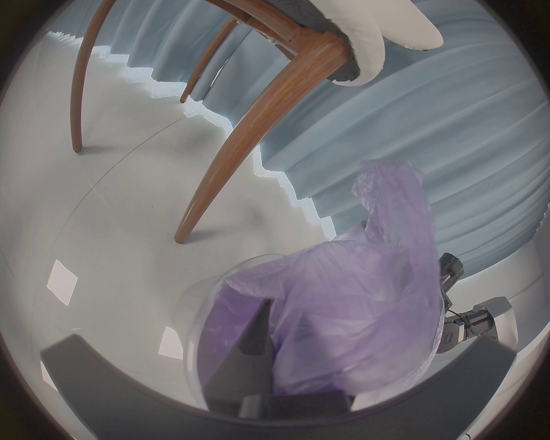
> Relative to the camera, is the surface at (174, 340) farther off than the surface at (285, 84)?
yep
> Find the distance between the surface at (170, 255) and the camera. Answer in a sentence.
I'd estimate 29.0 centimeters.
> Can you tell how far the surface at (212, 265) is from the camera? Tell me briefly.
35.5 centimeters or so.
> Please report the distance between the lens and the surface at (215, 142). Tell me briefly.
Maybe 49.8 centimeters.
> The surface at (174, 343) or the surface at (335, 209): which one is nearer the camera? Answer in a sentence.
That's the surface at (174, 343).
